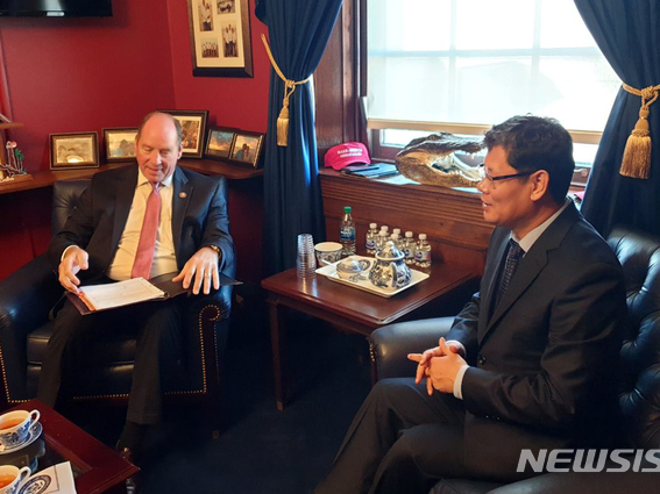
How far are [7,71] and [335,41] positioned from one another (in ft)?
5.06

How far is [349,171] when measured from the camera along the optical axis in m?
2.85

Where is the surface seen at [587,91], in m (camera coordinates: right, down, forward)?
(0.92, -0.56, 2.35)

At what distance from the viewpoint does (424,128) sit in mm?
2796

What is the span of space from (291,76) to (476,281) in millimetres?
1201

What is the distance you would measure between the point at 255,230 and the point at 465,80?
1.39 metres

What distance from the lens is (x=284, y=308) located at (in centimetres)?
250

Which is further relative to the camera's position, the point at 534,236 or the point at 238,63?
the point at 238,63

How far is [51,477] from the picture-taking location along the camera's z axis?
1514mm

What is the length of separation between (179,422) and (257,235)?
1218 millimetres

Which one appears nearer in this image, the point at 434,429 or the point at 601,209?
the point at 434,429

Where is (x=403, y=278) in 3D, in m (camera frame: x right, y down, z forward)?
(0.25, 0.11, 2.26)

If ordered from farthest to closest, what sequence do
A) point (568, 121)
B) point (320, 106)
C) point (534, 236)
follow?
point (320, 106) > point (568, 121) > point (534, 236)

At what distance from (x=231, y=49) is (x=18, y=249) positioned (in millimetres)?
1448

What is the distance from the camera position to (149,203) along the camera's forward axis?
2.59 m

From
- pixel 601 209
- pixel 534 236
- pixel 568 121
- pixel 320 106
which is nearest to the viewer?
pixel 534 236

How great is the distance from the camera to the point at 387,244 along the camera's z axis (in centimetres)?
230

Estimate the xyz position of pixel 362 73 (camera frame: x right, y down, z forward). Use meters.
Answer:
(0.15, -0.81, 3.02)

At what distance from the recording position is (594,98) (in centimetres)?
233

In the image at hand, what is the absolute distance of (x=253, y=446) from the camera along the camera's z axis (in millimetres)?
2398

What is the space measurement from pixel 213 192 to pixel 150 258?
38cm

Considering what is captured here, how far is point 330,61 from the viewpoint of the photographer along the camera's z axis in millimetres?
2950

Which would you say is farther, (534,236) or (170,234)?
(170,234)
